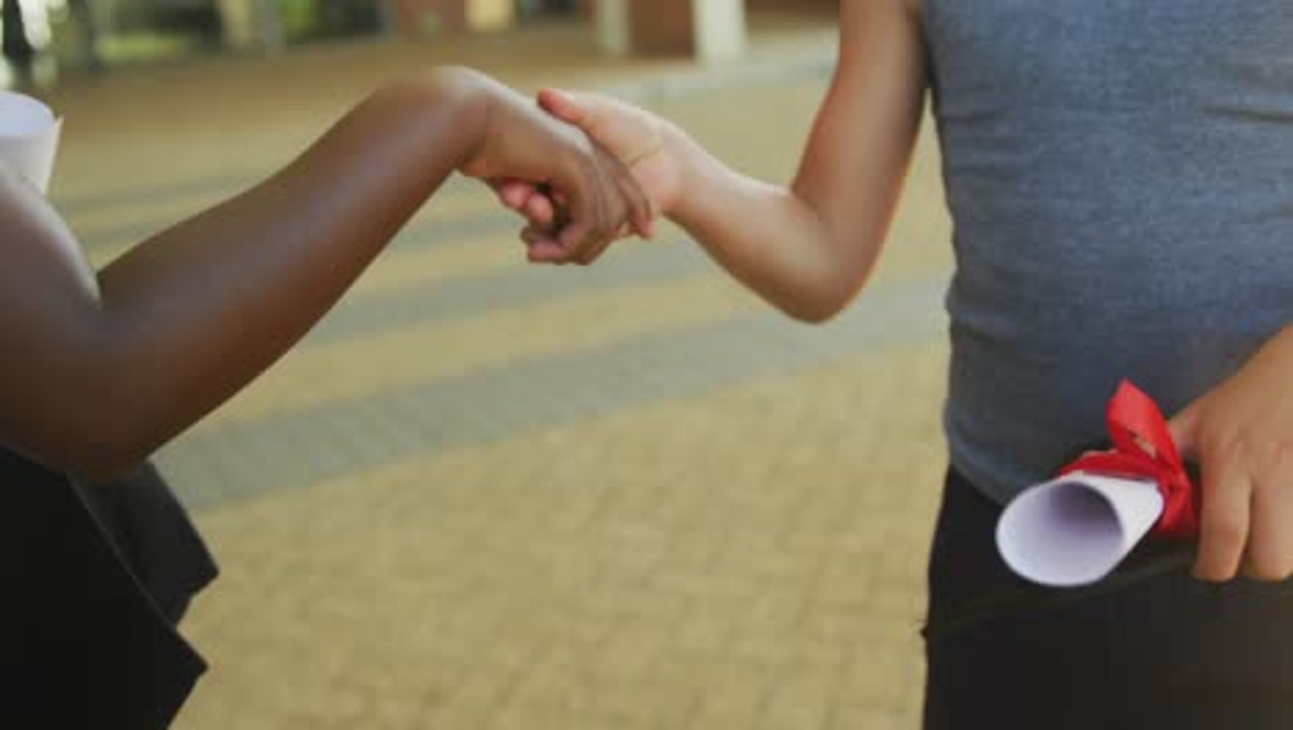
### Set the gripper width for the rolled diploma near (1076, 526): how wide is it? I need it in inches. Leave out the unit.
2.0

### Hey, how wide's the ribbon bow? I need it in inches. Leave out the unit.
2.2

